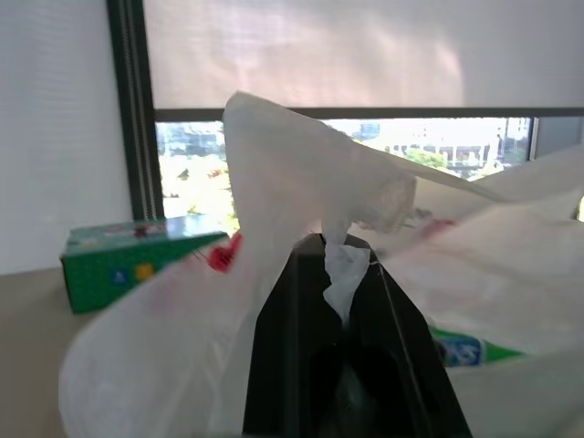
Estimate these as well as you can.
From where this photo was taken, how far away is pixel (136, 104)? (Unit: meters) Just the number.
0.671
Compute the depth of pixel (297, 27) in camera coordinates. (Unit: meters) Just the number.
0.773
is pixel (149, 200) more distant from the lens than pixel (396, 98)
no
